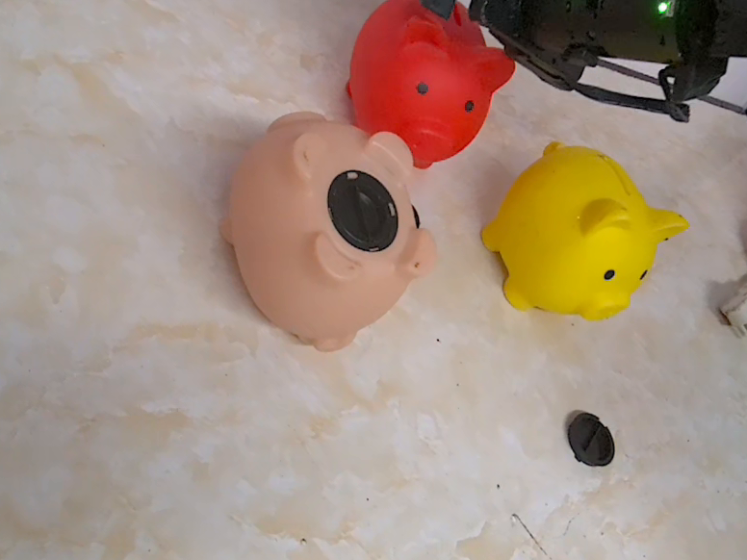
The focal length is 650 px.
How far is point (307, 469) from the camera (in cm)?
36.8
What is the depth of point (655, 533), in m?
0.455
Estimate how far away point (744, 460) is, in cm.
52.8
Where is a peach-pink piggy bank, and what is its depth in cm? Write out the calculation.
Pixel: (332, 247)
Edges: (250, 295), (404, 145)
Size in the image = √((404 − 250)² + (295 − 145)²) = 215 px
Physical size ≈ 11.3 cm
Depth = focal length × physical size / size in the image = 650 × 11.3 / 215 = 34.2 cm
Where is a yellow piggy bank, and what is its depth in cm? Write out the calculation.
Pixel: (576, 231)
Edges: (509, 190), (636, 289)
Size in the image = √((636 − 509)² + (289 − 190)²) = 161 px
Physical size ≈ 10.9 cm
Depth = focal length × physical size / size in the image = 650 × 10.9 / 161 = 44.0 cm
